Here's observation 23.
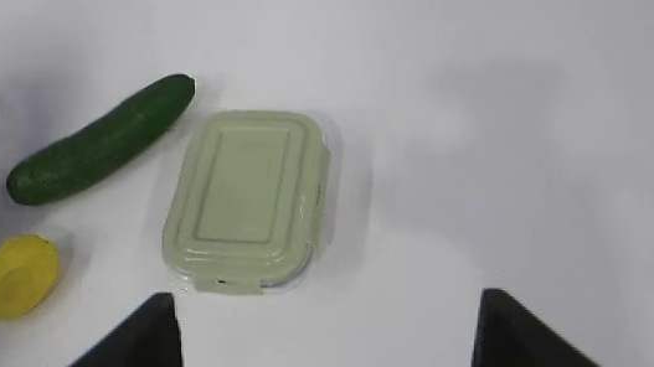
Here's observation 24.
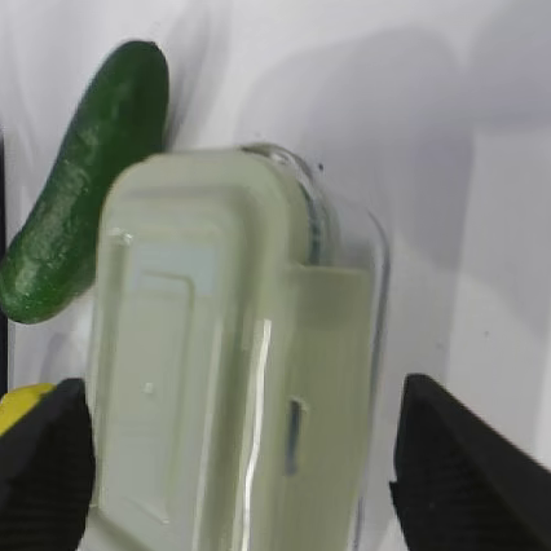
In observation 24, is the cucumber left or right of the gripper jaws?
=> Left.
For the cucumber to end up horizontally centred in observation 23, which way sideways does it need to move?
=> Right.
